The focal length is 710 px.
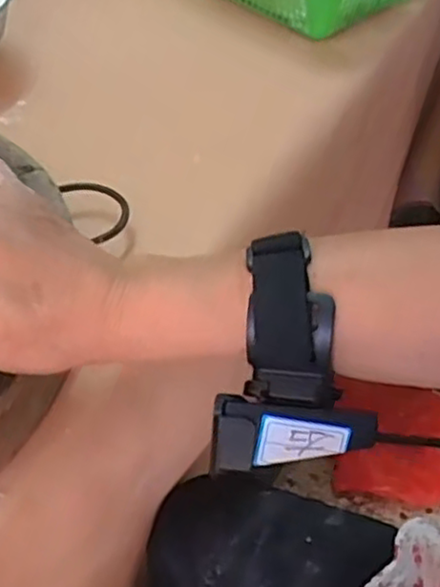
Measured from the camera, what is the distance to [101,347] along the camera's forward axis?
0.994 ft

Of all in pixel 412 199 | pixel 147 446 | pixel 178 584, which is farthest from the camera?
pixel 412 199

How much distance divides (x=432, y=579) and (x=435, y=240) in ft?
0.744

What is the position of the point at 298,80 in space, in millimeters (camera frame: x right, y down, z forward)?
(70, -188, 632)

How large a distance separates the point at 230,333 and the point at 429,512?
3.063ft

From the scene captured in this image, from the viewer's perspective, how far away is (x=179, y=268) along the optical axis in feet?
1.015

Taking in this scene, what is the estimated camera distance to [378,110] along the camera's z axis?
0.681 meters

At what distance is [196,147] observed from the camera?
63.2 centimetres

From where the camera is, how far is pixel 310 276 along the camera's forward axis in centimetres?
29.4

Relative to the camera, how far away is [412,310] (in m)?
0.282

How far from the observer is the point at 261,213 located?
68.0cm

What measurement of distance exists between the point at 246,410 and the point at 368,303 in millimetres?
71

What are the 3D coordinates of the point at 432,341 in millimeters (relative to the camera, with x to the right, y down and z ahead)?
(88, 20, 285)

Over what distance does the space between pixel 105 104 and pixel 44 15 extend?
0.152m

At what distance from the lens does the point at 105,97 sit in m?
0.606

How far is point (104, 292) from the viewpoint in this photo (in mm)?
306

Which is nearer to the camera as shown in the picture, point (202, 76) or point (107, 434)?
point (107, 434)

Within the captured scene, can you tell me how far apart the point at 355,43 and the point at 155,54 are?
19.4 cm

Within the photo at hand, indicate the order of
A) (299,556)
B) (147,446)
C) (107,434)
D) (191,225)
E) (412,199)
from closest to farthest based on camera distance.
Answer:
(107,434)
(147,446)
(299,556)
(191,225)
(412,199)

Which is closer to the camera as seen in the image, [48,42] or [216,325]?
[216,325]

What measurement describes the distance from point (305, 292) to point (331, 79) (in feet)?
1.375

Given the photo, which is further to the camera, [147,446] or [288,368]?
[147,446]

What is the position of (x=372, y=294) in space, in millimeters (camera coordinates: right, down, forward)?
(63, 0, 286)
